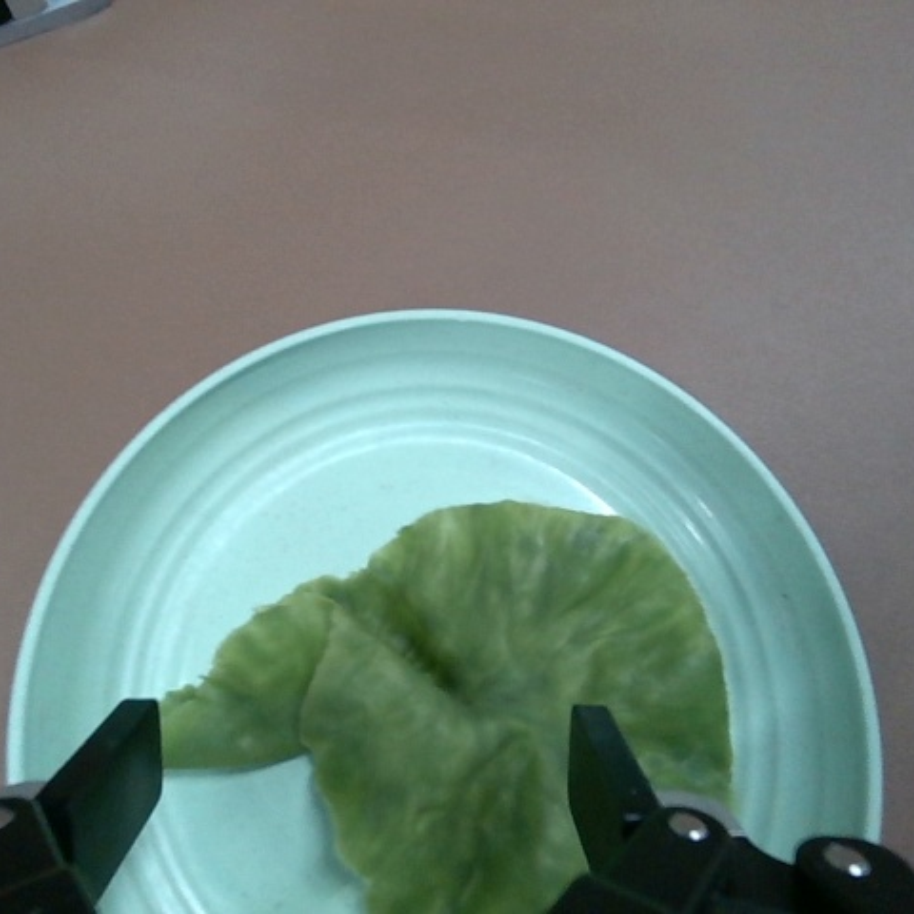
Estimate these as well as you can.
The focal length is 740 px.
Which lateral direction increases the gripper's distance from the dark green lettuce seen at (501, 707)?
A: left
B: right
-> A
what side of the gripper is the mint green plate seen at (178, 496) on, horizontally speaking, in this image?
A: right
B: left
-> B
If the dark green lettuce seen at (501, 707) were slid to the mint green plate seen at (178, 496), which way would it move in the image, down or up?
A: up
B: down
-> A
